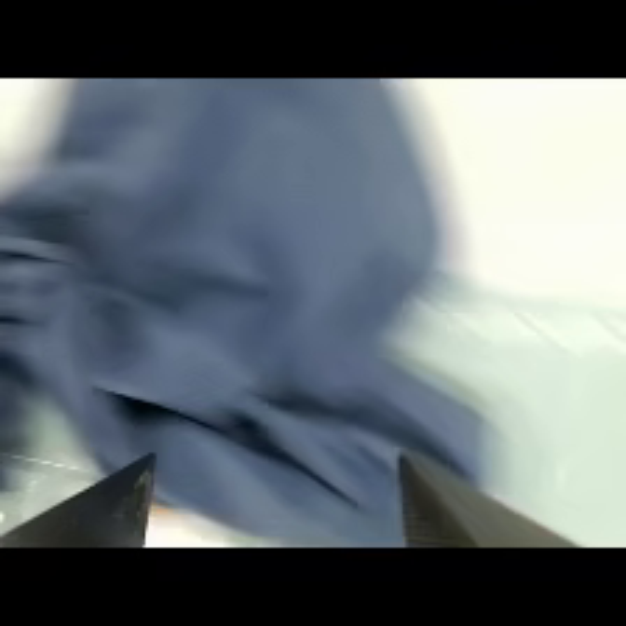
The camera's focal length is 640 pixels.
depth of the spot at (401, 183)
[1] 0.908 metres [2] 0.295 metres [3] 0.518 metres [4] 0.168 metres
[2]
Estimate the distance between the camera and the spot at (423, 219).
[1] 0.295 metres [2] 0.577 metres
[1]
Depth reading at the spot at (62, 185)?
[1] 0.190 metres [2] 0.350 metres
[2]
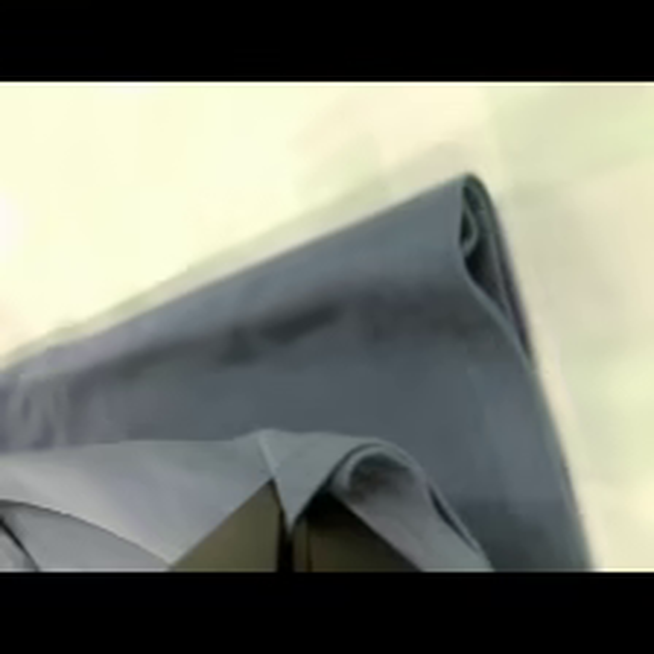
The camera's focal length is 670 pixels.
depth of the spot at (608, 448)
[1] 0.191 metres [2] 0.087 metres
[1]
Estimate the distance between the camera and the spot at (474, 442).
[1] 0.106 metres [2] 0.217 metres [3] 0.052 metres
[2]
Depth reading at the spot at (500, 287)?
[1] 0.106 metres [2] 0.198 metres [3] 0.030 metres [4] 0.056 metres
[2]
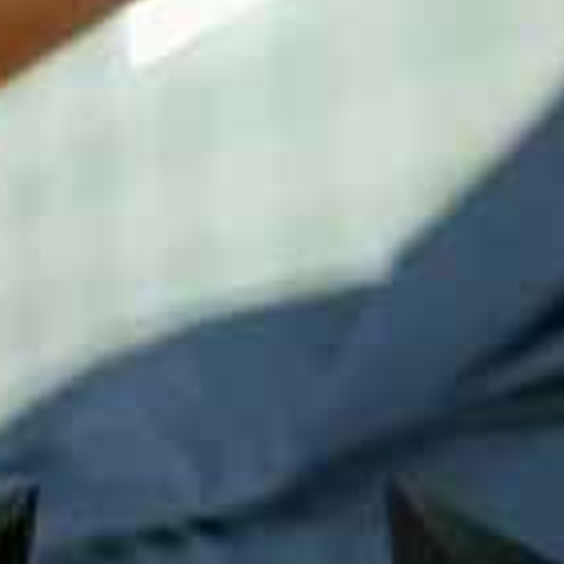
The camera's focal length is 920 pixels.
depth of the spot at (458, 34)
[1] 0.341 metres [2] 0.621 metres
[1]
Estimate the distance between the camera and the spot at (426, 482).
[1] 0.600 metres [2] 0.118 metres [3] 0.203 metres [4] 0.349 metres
[4]
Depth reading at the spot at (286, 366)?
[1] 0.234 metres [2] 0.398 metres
[2]
